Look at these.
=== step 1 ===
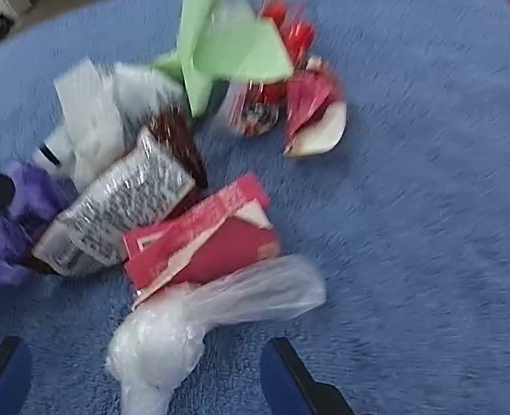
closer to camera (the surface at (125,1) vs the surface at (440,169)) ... surface at (440,169)
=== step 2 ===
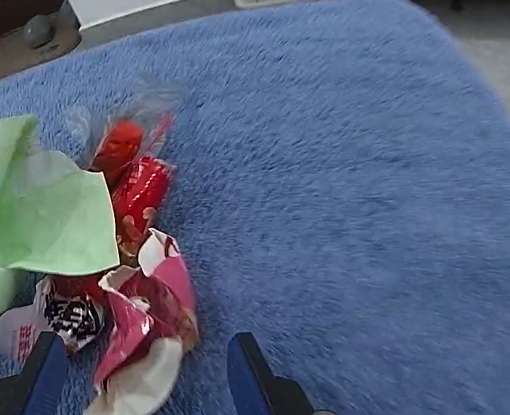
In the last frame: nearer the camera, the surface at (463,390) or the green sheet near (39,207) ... surface at (463,390)
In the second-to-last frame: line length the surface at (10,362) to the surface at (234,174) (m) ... 0.153
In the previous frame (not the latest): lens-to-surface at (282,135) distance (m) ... 0.225
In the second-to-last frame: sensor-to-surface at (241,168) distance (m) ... 0.218
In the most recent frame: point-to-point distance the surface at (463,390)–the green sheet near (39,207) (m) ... 0.170
